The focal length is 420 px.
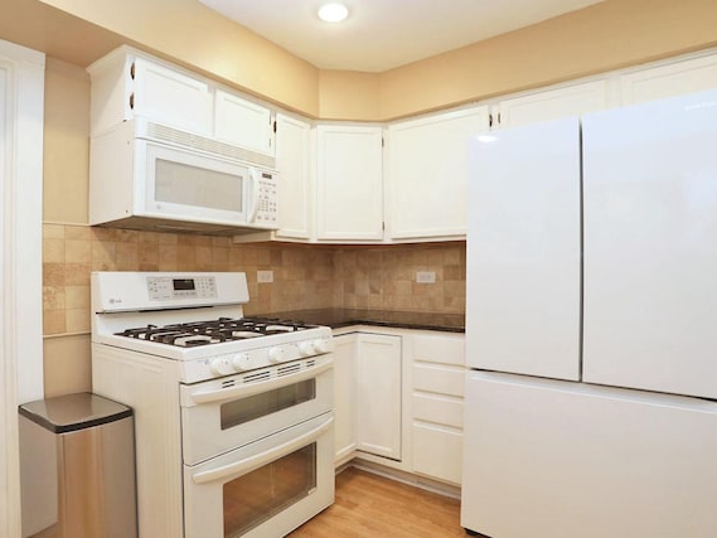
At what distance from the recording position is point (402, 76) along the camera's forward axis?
2.52 metres

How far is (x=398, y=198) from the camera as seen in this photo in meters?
2.56

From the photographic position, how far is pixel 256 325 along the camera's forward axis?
2.03 metres

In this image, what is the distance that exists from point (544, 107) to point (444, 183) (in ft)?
2.04

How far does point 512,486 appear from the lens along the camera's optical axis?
66.3 inches

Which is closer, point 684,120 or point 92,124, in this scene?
point 684,120

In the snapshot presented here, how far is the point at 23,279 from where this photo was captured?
1.72 meters

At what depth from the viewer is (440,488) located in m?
2.24

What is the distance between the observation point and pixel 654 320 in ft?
4.68

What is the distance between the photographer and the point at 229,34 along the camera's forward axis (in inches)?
80.2

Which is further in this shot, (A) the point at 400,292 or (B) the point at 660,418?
(A) the point at 400,292

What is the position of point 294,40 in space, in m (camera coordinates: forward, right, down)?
(2.25, -0.34, -1.20)

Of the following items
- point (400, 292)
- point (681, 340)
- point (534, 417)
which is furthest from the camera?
point (400, 292)

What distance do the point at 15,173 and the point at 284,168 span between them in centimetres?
118

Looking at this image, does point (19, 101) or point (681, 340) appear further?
point (19, 101)

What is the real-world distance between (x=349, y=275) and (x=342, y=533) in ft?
5.63

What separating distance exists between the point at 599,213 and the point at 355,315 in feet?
5.36

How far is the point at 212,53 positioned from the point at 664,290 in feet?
6.81

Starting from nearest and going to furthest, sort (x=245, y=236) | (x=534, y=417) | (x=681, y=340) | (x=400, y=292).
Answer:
(x=681, y=340), (x=534, y=417), (x=245, y=236), (x=400, y=292)

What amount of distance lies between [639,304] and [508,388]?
1.89ft

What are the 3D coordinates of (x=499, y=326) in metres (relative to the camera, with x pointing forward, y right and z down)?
(1.73, 0.58, 0.24)

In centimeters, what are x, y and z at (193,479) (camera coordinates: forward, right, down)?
(146, -56, 72)

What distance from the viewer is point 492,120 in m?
2.26
